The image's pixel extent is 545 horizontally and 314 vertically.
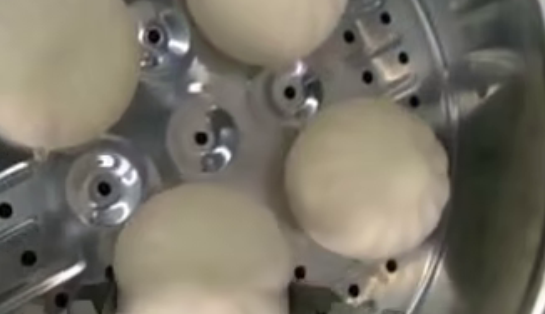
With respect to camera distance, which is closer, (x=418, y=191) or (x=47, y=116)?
(x=47, y=116)

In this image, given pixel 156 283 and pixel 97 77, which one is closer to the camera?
pixel 97 77

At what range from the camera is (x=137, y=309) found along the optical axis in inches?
8.72

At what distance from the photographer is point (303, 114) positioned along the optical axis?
27.2 centimetres

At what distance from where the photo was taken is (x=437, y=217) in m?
0.251

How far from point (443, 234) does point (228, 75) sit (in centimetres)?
12.6

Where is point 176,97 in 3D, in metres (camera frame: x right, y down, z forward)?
(-0.045, -0.027, 0.251)

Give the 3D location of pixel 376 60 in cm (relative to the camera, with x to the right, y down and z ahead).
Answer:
(5.1, -4.8, 29.0)

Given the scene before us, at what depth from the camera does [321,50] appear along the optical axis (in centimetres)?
28.0

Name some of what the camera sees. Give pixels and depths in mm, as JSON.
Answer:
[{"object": "baozi", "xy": [47, 50], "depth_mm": 192}]

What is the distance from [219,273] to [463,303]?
0.106 m

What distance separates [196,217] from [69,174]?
0.193 feet

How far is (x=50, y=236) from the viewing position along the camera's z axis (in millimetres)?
226

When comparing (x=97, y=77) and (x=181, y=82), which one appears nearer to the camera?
(x=97, y=77)

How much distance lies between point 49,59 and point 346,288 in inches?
7.00

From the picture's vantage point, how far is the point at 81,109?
19.8 cm

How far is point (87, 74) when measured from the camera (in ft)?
0.651

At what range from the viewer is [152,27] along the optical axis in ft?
0.814
